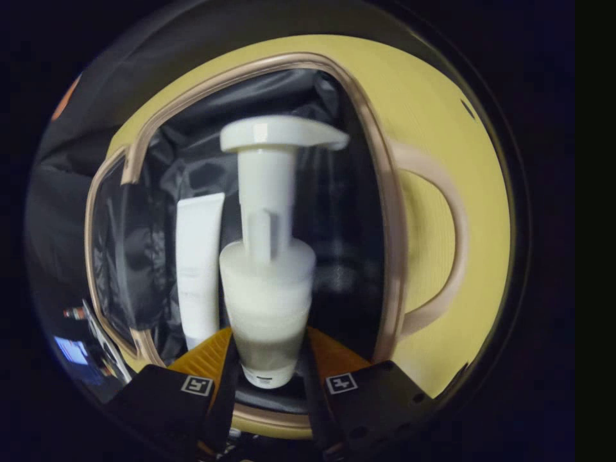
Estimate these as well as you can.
the point at 127,122 depth from viewpoint	22.7 centimeters
larger camera distance the point at 242,278 or the point at 115,143	The point at 115,143
depth reading for the pump bottle located at 267,282	7.1 centimeters
the point at 201,390 distance to camera	5.1 centimeters
depth at the point at 288,308	7.5 centimeters
measured depth of the point at 289,324	8.0 centimeters
distance from camera to the point at 278,171	6.5 centimeters
